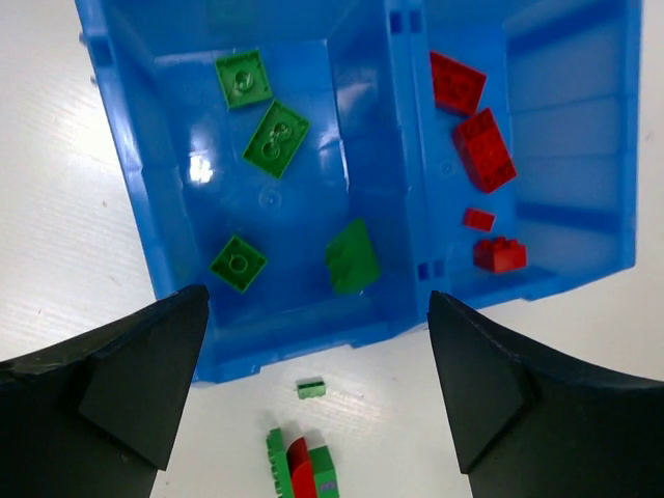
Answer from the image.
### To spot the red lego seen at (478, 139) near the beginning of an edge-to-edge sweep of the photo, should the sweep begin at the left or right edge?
right

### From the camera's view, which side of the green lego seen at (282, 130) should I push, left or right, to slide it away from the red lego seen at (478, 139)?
right

